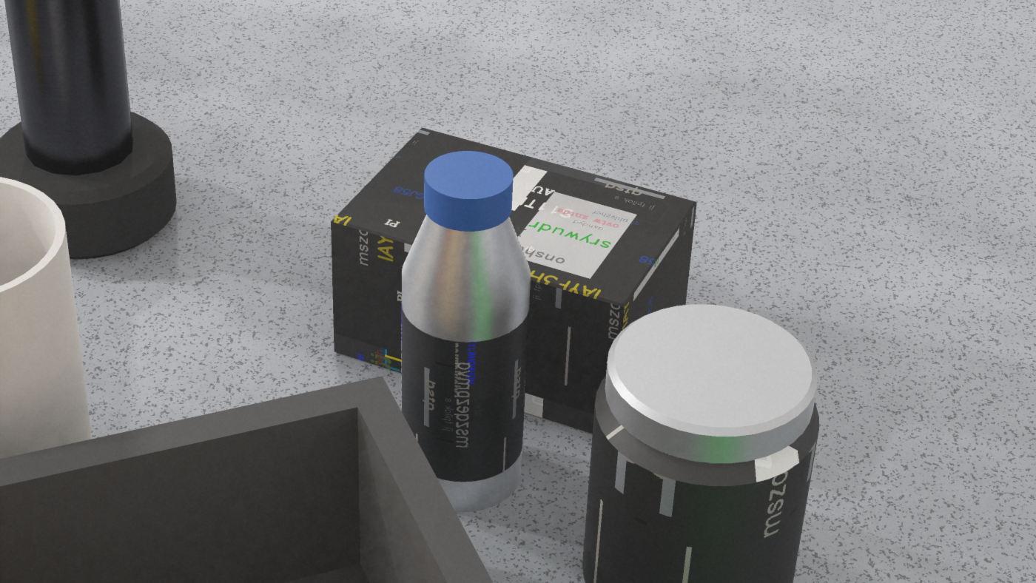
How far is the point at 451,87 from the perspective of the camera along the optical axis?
3.115ft

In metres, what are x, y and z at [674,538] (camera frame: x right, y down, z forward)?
(0.051, 0.080, 0.614)

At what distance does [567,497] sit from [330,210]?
21.4 cm

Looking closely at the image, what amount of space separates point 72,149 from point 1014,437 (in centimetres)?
40.4

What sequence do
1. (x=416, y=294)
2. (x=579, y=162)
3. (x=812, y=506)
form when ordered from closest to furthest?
(x=416, y=294)
(x=812, y=506)
(x=579, y=162)

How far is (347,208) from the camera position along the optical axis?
74.1 centimetres

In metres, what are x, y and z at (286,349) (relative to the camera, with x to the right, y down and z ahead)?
(-0.094, 0.024, 0.774)

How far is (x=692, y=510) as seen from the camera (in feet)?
1.985

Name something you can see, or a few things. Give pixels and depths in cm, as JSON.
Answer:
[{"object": "bottle", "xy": [467, 331], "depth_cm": 65.0}]

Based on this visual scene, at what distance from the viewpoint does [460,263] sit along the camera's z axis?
64.1 centimetres

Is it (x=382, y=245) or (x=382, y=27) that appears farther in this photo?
(x=382, y=27)

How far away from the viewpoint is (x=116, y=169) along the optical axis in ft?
2.670

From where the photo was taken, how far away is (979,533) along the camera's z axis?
70.1 cm

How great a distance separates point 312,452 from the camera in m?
0.634

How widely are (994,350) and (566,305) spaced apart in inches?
7.86

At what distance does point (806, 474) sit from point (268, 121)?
39.2 centimetres

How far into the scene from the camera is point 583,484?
28.13 inches

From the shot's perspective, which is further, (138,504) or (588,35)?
(588,35)
